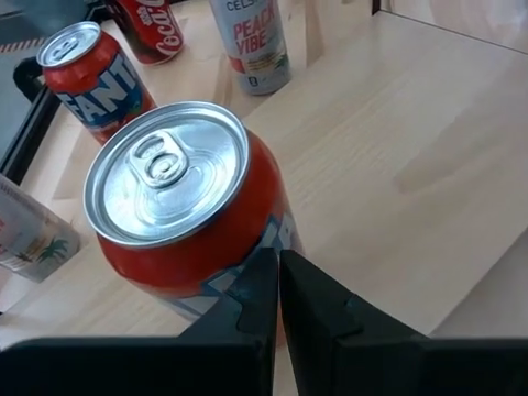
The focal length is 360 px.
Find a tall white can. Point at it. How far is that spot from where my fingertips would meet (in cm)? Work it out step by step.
Where the fingertips would meet: pixel (278, 263), depth ≈ 11.0 cm
Tall white can: pixel (253, 44), depth ≈ 31.5 cm
Ahead = object depth - fingertip depth = 31.5 - 11.0 = 20.5 cm
Right of the fingertips ≈ -0.3 cm
Down from the fingertips ≈ -15.8 cm
Straight-line distance = √(ahead² + right² + down²) = √(20.5² + (-0.3)² + (-15.8)²) = 25.9 cm
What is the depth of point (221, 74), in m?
0.40
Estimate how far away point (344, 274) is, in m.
0.20
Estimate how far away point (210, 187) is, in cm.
10.1
